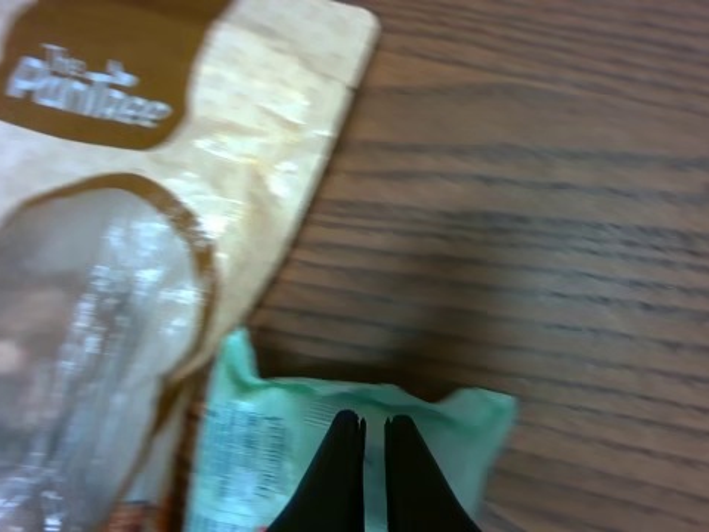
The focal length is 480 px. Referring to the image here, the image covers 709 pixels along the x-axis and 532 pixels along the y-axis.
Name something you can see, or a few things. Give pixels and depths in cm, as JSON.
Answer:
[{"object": "green packet", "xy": [253, 442], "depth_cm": 12.5}, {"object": "snack bag", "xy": [96, 222], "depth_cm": 13.7}]

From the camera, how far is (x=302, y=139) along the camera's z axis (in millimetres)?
137

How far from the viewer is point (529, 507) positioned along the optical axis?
0.420ft

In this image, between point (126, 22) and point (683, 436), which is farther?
point (126, 22)

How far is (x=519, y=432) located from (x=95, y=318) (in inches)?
4.68

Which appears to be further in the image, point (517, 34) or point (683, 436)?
point (517, 34)

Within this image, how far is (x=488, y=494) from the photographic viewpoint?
13.1cm

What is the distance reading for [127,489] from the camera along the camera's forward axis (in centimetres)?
12.7

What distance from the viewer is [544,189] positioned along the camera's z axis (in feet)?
0.447

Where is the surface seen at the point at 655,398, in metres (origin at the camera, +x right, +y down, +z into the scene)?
(0.082, 0.036, 0.124)

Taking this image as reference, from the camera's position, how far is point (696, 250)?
12.5cm

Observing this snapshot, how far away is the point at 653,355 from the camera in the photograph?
125 mm

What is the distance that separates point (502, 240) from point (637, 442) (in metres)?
0.066

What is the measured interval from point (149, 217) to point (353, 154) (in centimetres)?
6.2

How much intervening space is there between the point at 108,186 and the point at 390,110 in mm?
85

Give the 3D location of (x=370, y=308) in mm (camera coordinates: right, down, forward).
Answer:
(5, 13, 144)

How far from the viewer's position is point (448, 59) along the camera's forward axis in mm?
147
